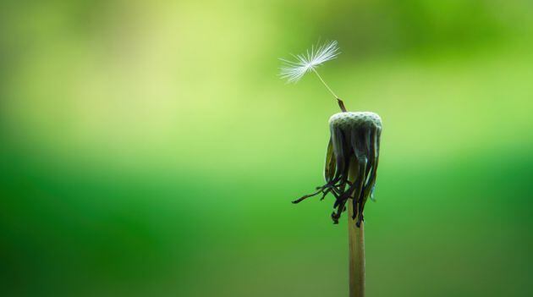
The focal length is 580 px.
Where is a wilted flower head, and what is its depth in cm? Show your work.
Pixel: (351, 162)
Edge pixels: (337, 222), (359, 112)
Apparent size = sqrt((359 - 337)^2 + (222 - 112)^2) = 112 px
Actual size ≈ 2.0 cm
Distance from the camera = focal length * actual size / apparent size = 580 * 2.0 / 112 = 10.4 cm
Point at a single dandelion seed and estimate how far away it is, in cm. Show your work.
Pixel: (310, 65)
Edge pixels: (280, 67), (337, 56)
Apparent size = sqrt((337 - 280)^2 + (67 - 56)^2) = 58 px
Actual size ≈ 1.3 cm
Distance from the camera = focal length * actual size / apparent size = 580 * 1.3 / 58 = 13.0 cm
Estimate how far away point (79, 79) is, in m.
0.137
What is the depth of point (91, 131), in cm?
13.6
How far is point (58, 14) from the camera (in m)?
0.137
